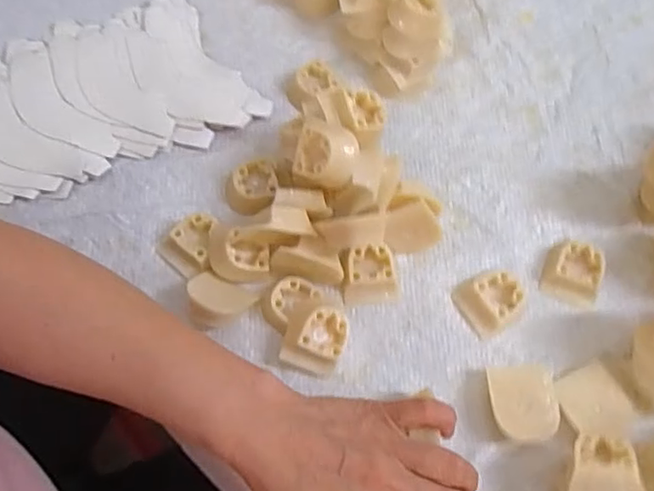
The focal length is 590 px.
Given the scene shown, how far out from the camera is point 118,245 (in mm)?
406

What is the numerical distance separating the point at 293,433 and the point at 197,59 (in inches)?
11.47

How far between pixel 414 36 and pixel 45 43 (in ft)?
0.930

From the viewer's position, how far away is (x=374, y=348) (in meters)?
0.386

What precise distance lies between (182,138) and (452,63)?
220mm

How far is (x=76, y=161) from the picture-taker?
16.52 inches

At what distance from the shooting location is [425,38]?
1.384 ft

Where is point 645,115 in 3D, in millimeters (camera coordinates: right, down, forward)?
(249, -102, 463)

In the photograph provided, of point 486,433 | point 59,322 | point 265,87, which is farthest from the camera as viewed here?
point 265,87

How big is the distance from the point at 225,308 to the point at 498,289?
179 mm

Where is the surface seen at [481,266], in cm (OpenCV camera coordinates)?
(10.7, 1.4, 41.3)

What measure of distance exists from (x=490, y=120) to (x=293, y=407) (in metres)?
0.266

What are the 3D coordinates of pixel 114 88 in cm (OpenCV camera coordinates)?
(-15.7, -11.6, 43.9)

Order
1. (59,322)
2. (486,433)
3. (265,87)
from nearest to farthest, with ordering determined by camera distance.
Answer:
(59,322) < (486,433) < (265,87)

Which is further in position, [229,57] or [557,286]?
[229,57]

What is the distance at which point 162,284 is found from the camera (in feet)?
1.304

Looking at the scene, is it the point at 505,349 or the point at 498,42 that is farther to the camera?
the point at 498,42

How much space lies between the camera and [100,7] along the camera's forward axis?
474mm

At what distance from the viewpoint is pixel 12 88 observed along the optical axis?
1.454 feet

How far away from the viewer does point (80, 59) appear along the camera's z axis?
0.456m

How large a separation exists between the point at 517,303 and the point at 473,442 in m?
0.093

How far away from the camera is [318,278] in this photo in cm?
39.4

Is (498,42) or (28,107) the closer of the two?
(28,107)
